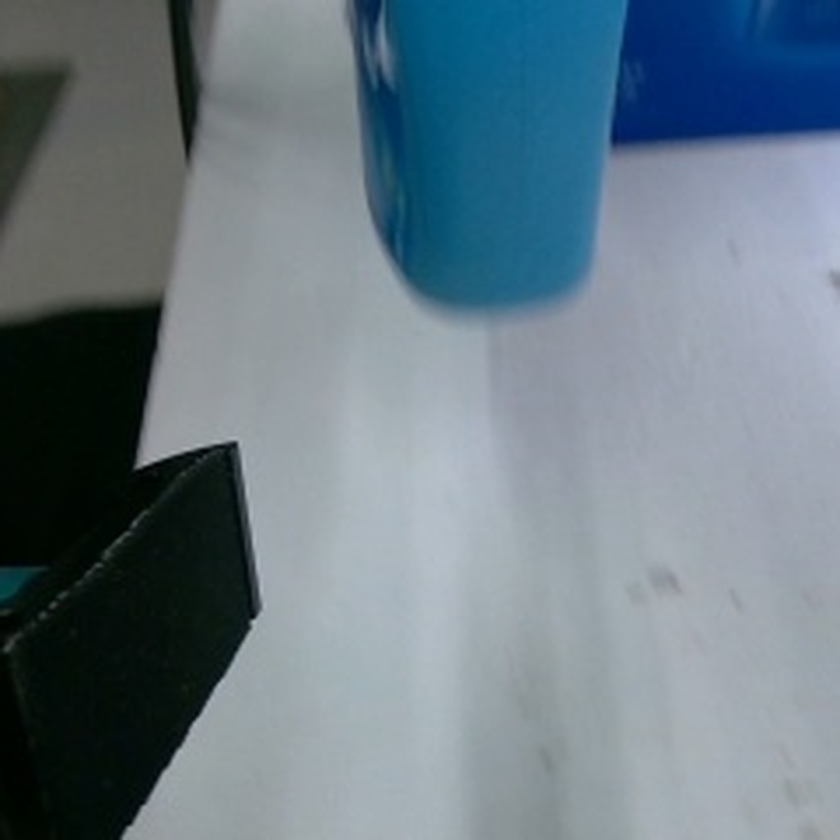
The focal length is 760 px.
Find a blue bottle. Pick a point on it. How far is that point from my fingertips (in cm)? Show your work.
Where the fingertips would meet: pixel (591, 463), depth ≈ 11.2 cm
Blue bottle: pixel (484, 71), depth ≈ 11.8 cm
Forward = object depth − fingertip depth = 11.8 − 11.2 = 0.6 cm
Right of the fingertips ≈ -1.6 cm
Down from the fingertips ≈ -6.1 cm
Total distance = √(forward² + right² + down²) = √(0.6² + (-1.6)² + (-6.1)²) = 6.3 cm
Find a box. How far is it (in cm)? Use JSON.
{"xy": [736, 64], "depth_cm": 29.7}
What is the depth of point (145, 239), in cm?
140.2
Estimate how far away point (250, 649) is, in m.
0.216
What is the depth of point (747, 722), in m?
0.203
